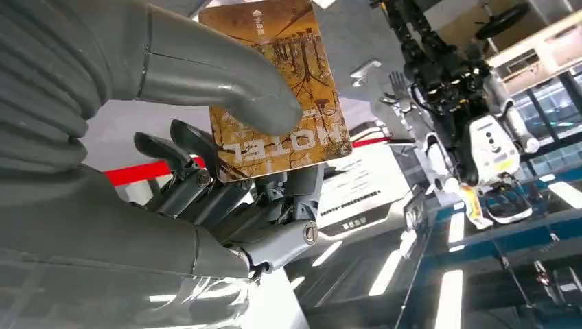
Is the spot at x=330, y=45 farther from the camera than the spot at x=486, y=197? Answer yes or no.
Yes.

Report the point-to-point distance between the spot at x=330, y=45 and the spot at x=486, y=197.
5.7 ft.

